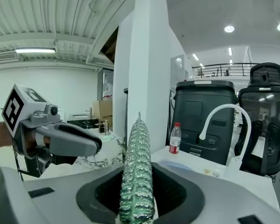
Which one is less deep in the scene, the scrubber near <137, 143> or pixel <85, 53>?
the scrubber near <137, 143>
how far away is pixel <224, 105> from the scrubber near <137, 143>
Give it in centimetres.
44.2 centimetres
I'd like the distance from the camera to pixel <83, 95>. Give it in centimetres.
344.1 centimetres
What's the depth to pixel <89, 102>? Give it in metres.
3.590 metres
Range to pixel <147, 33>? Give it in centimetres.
52.4 centimetres
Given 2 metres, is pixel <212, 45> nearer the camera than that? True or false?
false
